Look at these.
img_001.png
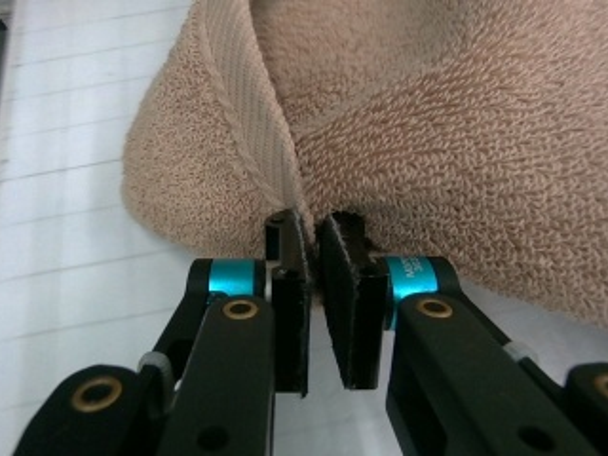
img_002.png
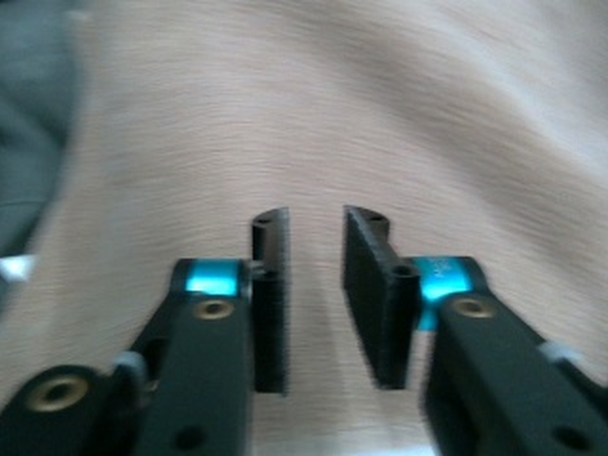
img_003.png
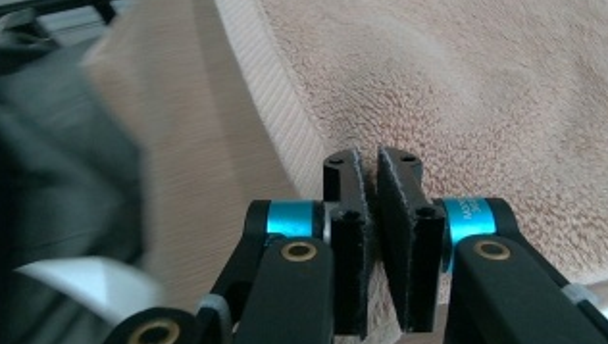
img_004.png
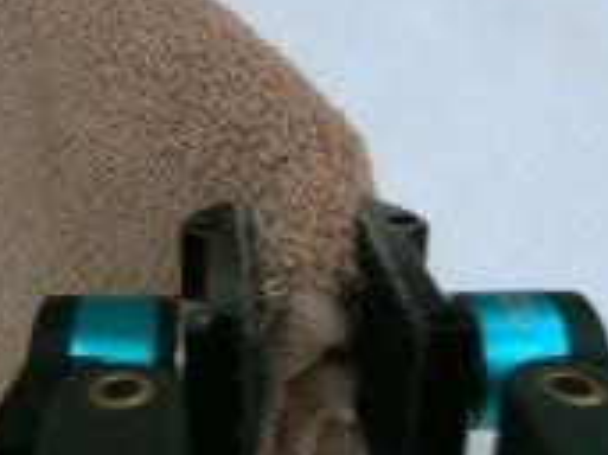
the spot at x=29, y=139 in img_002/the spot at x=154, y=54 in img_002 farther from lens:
The spot at x=29, y=139 in img_002.
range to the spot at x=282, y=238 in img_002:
9.2 cm.
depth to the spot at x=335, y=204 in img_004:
11.0 cm.
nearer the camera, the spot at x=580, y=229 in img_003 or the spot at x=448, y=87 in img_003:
The spot at x=580, y=229 in img_003.
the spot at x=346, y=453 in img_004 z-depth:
11.7 cm.
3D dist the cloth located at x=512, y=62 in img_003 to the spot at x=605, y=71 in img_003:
4.3 cm.
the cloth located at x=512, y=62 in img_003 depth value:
19.4 cm.
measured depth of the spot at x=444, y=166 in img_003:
16.0 cm.
